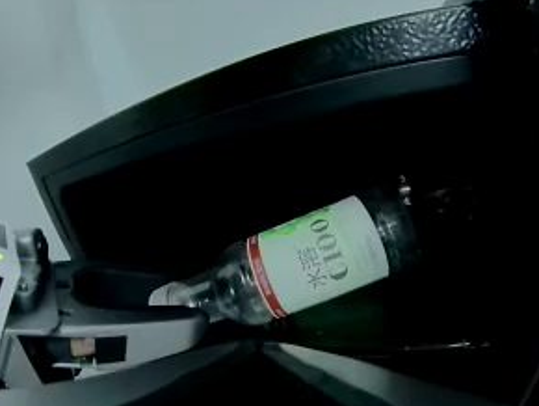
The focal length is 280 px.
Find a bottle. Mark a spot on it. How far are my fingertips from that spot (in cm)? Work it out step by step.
Where the fingertips would meet: at (246, 342), depth ~ 10.7 cm
Bottle: at (357, 241), depth ~ 17.3 cm
Forward = object depth - fingertip depth = 17.3 - 10.7 = 6.6 cm
Right of the fingertips ~ 6.7 cm
Down from the fingertips ~ -3.3 cm
Straight-line distance = sqrt(forward**2 + right**2 + down**2) = sqrt(6.6**2 + 6.7**2 + (-3.3)**2) = 10.0 cm
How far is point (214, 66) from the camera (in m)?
0.467
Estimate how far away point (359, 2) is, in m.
0.351
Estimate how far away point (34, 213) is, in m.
0.481
